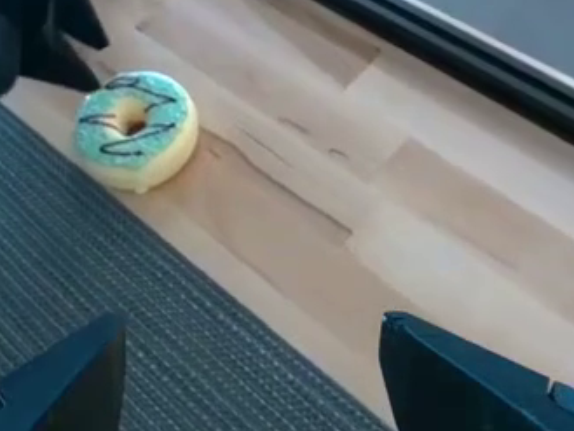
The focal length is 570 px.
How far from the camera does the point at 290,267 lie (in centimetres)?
34.2

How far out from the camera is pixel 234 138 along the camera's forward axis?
0.383 meters

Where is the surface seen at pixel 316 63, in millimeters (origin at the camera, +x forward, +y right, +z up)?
(406, 19, 104)

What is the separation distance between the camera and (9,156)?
1.263ft

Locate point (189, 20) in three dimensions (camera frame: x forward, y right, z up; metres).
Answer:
(0.431, -0.074, 0.146)

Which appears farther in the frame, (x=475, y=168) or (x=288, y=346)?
(x=475, y=168)

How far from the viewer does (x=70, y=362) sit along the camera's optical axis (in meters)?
0.078

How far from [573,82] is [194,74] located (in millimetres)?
243

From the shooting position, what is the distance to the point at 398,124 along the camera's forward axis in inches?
15.01

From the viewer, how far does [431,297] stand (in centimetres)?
33.1

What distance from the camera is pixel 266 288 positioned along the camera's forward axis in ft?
1.104

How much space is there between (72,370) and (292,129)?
321 mm

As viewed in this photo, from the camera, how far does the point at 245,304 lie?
33.3 cm

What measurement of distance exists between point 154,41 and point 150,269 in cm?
18.3

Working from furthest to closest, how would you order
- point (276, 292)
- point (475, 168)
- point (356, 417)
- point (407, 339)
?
point (475, 168)
point (276, 292)
point (356, 417)
point (407, 339)

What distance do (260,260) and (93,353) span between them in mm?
264

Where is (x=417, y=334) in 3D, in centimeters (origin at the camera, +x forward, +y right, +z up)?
(9.7, 2.1, -2.0)

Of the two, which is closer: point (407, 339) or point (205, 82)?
point (407, 339)

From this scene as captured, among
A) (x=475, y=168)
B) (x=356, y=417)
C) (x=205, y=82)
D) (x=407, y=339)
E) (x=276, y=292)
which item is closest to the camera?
(x=407, y=339)

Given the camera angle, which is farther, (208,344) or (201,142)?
(201,142)

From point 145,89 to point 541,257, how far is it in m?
0.257

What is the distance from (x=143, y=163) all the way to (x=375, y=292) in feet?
0.520

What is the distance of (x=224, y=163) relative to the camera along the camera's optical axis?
1.230 ft
